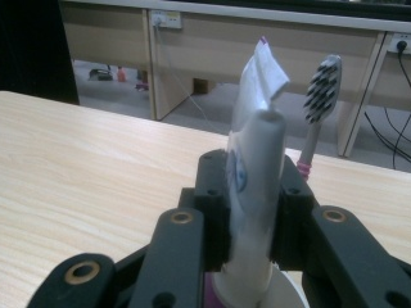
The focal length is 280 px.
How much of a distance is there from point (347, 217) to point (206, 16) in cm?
153.2

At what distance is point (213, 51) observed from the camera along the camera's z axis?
151.4cm

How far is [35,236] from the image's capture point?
26.8cm

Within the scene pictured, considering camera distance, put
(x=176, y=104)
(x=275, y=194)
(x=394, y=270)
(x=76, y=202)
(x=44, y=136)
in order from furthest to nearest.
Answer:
(x=176, y=104) → (x=44, y=136) → (x=76, y=202) → (x=275, y=194) → (x=394, y=270)

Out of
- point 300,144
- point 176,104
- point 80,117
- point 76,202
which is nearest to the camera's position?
point 76,202

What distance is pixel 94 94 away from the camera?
2203mm

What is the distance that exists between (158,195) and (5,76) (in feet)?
4.448

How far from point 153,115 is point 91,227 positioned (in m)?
1.599

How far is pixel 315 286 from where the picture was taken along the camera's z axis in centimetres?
7.0

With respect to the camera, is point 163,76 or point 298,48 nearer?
point 298,48

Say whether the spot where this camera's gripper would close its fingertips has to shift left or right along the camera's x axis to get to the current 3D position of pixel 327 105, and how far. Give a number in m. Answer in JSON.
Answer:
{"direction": "right", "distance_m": 0.042}

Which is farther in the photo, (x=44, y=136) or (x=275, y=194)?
(x=44, y=136)

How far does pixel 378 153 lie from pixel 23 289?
5.879ft

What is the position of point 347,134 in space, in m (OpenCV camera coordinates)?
(0.785, -0.110, 1.508)

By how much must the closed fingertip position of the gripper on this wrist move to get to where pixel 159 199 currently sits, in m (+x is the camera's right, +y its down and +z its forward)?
(-0.064, 0.044, 0.201)

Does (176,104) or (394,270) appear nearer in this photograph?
(394,270)

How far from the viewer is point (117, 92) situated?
2.227 m

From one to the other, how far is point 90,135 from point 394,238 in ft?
1.358

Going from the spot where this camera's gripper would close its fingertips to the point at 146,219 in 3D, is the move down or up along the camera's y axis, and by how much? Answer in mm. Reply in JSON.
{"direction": "down", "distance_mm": 61}

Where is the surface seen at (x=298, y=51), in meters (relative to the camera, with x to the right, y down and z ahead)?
(0.465, -0.510, 1.370)

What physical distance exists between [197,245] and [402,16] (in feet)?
3.508

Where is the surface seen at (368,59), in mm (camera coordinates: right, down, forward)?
(770, -444, 1273)

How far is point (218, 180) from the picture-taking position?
0.086 metres

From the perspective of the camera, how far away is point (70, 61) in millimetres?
1285

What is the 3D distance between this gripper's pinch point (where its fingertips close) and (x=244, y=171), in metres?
0.041

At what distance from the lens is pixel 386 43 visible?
1.206 metres

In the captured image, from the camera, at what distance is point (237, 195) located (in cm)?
7.5
